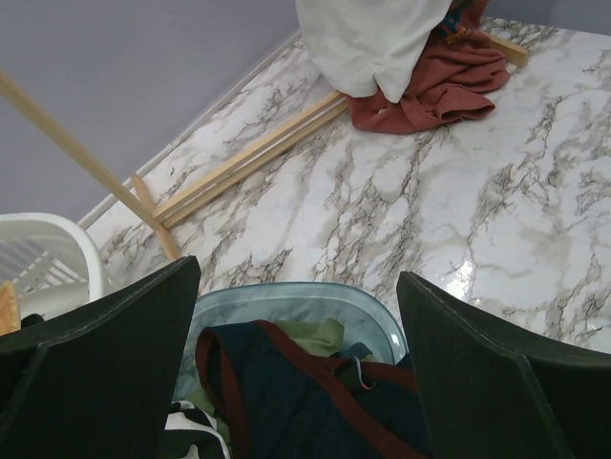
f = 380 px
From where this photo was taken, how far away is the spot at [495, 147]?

19.8 inches

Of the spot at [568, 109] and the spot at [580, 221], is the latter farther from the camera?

no

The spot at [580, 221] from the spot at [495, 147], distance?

5.6 inches

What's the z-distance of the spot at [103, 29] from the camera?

21.2 inches

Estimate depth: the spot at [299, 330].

15.5 inches

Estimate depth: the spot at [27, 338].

2.9 inches

